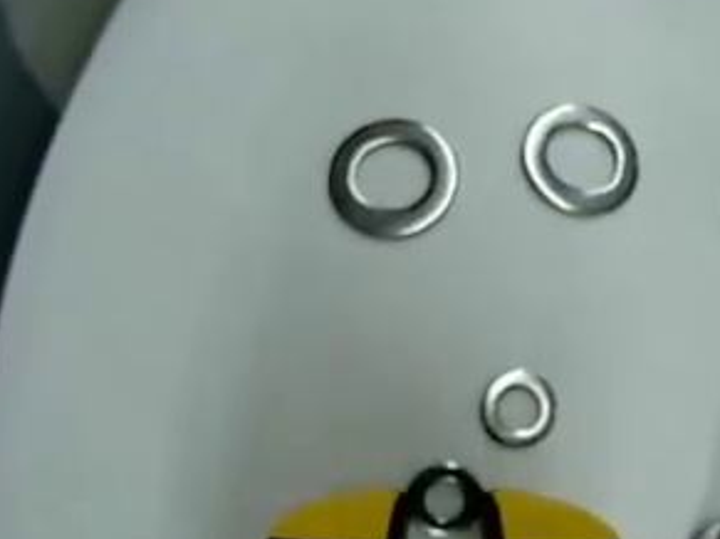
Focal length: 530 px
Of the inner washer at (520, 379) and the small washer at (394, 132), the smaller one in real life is the inner washer.
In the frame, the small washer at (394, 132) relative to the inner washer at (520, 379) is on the left.
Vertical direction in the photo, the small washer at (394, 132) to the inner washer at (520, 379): down.
